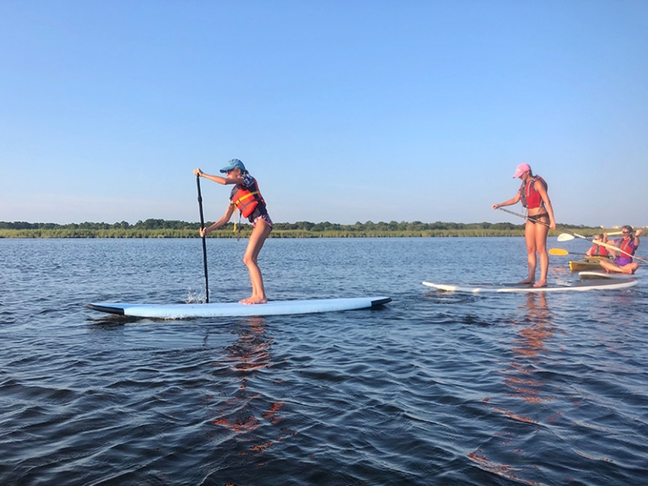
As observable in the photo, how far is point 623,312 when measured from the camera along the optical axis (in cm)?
973

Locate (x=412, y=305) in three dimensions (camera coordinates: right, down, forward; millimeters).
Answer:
(2007, 1431, 10805)

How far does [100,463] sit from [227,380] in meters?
1.93

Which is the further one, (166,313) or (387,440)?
(166,313)

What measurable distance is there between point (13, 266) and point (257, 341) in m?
20.9

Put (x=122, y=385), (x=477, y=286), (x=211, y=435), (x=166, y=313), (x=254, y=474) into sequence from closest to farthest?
(x=254, y=474)
(x=211, y=435)
(x=122, y=385)
(x=166, y=313)
(x=477, y=286)

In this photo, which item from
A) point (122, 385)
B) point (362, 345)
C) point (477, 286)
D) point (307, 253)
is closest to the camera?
point (122, 385)

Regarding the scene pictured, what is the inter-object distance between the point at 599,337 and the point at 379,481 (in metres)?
5.85

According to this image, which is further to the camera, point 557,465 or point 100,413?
point 100,413

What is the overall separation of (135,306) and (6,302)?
4.55 meters

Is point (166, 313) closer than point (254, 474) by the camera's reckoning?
No

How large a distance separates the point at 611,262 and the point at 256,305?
1353cm

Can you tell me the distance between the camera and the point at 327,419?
4094mm

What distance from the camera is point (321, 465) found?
130 inches

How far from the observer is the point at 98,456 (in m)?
3.42

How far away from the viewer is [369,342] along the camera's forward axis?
7156 millimetres

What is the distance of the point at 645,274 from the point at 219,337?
14908mm

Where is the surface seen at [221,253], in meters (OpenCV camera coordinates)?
(-8.05, 0.83, 37.25)

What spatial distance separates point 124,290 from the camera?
13.7 m

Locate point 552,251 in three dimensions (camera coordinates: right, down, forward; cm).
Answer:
(996, 39, 2070)

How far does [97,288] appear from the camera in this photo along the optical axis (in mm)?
14078

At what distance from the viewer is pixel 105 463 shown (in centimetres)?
333

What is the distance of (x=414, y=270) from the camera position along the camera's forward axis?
2166cm
